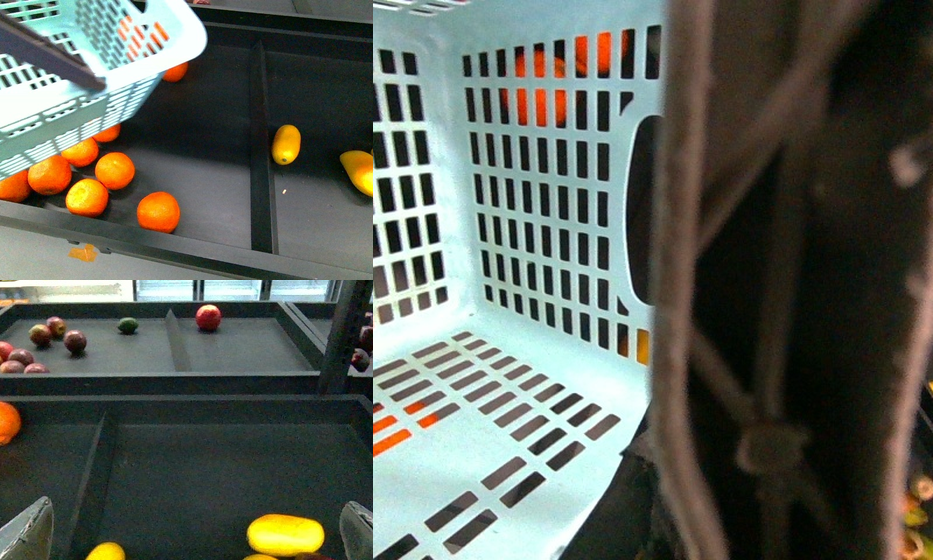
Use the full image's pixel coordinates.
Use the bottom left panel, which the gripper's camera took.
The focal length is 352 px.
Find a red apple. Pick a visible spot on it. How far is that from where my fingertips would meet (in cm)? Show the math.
Where the fingertips would meet: pixel (195, 512), depth ≈ 10.0 cm
Red apple: pixel (209, 317), depth ≈ 138.6 cm
Ahead = object depth - fingertip depth = 138.6 - 10.0 = 128.6 cm
Right of the fingertips ≈ 15.7 cm
Down from the fingertips ≈ -48.1 cm
Straight-line distance = √(ahead² + right² + down²) = √(128.6² + 15.7² + (-48.1)²) = 138.2 cm
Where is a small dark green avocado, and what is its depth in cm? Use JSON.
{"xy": [127, 324], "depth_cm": 139.0}
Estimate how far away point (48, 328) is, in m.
1.333
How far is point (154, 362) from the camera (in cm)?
116.0
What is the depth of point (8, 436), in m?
0.801
